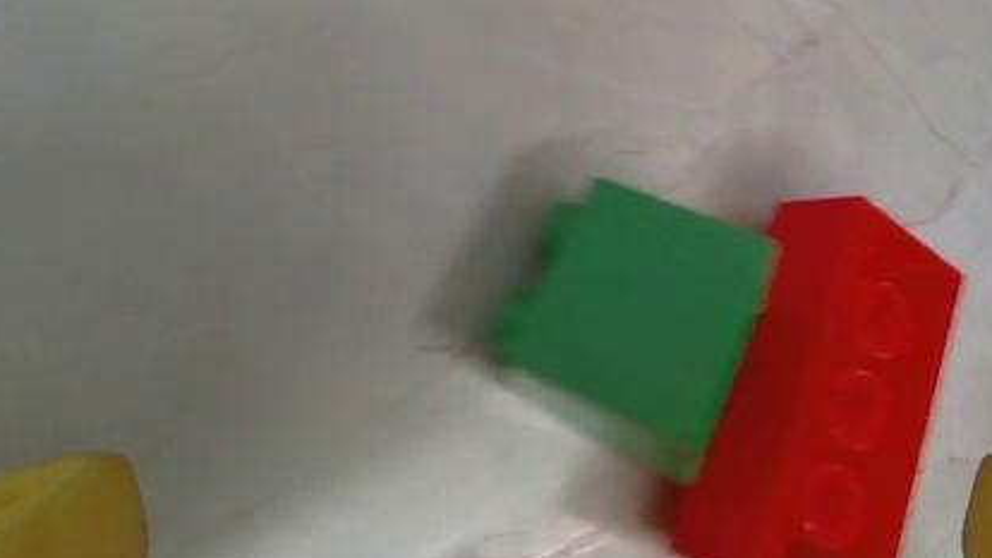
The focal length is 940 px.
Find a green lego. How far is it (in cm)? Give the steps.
Position in the image: (638, 317)
Endpoints: (535, 285), (739, 364)
Apparent size = sqrt((739 - 535)**2 + (364 - 285)**2) = 219 px
Real size ~ 2.9 cm
Distance = focal length * real size / apparent size = 940 * 2.9 / 219 = 12.4 cm
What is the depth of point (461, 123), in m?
0.143
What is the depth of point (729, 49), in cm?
17.6
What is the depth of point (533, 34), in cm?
15.2
